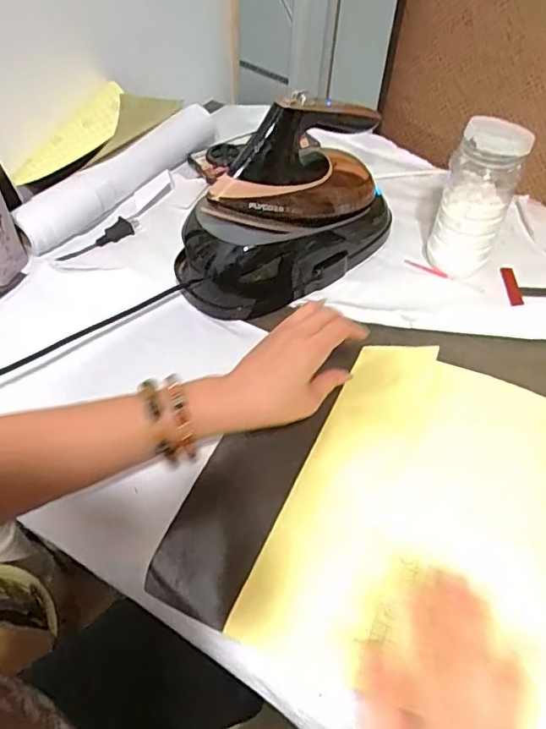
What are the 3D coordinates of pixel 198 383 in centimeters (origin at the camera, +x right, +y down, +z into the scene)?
(-6.4, 1.6, 47.2)

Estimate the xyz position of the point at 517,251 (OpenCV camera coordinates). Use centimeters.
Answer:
(32.4, -14.9, 72.6)

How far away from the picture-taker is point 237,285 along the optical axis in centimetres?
65.6

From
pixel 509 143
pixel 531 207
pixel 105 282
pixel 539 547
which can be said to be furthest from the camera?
pixel 531 207

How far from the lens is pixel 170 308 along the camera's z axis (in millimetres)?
669

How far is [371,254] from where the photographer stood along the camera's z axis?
0.727 m

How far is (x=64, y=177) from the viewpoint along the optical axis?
2.447 feet

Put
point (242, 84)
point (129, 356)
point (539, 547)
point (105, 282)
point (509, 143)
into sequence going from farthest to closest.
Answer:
point (242, 84) → point (105, 282) → point (129, 356) → point (509, 143) → point (539, 547)

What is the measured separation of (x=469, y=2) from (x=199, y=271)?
0.499 m

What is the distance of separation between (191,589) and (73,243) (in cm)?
50.4

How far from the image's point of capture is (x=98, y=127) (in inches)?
30.45

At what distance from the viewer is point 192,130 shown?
2.804 ft

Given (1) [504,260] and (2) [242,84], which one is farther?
(2) [242,84]

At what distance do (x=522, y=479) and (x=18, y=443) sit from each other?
0.436m

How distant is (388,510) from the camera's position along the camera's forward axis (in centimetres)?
46.6

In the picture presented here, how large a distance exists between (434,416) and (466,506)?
0.093 m

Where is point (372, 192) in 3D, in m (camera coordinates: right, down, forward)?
(0.125, -0.217, 0.690)

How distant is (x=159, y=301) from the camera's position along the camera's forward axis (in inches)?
26.02

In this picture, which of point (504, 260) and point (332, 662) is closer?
point (332, 662)

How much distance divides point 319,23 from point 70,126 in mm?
392

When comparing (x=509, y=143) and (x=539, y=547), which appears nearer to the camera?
(x=539, y=547)

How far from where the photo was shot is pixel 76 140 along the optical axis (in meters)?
0.780

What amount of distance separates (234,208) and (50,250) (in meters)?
0.297
